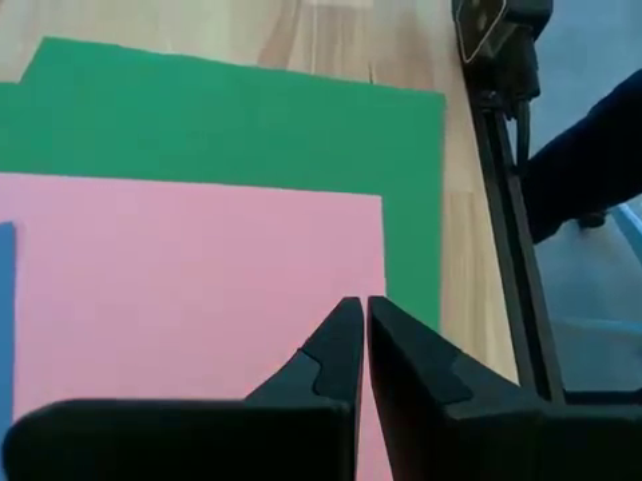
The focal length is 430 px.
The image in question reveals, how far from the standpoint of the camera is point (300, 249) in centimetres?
20.9

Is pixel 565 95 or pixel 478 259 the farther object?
pixel 565 95

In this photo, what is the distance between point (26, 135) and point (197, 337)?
0.142 m

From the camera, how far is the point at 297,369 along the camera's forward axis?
6.7cm

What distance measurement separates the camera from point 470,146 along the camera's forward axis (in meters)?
0.237

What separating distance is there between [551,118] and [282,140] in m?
1.200

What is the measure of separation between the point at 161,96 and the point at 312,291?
0.138m

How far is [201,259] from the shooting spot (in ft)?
0.664

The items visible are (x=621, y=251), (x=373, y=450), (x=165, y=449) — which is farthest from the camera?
(x=621, y=251)

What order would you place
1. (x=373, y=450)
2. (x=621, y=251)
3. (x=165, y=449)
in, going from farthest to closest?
(x=621, y=251), (x=373, y=450), (x=165, y=449)

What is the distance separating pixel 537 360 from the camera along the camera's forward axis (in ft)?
0.640

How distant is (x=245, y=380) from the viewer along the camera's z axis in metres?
0.183

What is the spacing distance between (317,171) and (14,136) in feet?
0.518

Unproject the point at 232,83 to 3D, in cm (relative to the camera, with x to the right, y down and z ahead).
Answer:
(-5.1, -8.9, 24.5)

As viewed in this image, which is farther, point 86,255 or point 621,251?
point 621,251

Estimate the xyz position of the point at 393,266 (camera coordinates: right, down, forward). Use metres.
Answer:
(0.035, 0.013, 0.209)

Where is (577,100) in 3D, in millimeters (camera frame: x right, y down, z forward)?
(724, -395, 1233)

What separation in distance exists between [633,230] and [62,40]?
114.6cm

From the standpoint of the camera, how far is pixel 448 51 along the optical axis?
0.263 metres

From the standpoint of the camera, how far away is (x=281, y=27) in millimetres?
265

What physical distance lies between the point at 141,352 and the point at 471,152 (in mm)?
192

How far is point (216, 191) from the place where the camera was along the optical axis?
0.712 ft
